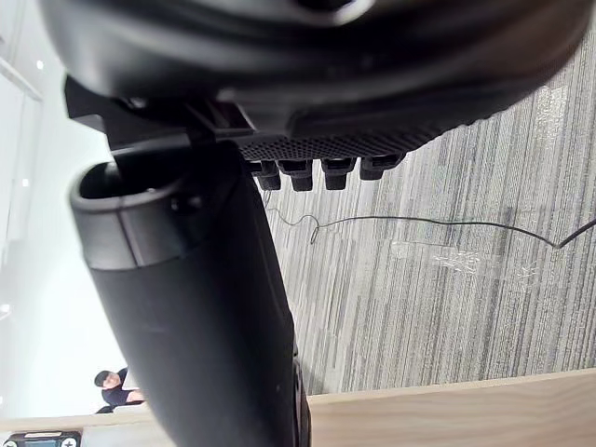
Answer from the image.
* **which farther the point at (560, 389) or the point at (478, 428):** The point at (560, 389)
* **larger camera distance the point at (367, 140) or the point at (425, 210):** The point at (425, 210)
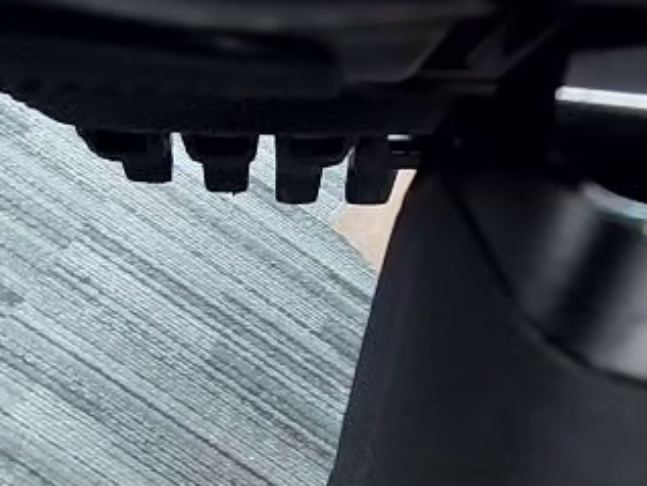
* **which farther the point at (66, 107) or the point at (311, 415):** The point at (311, 415)
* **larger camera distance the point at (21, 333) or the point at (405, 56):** The point at (21, 333)
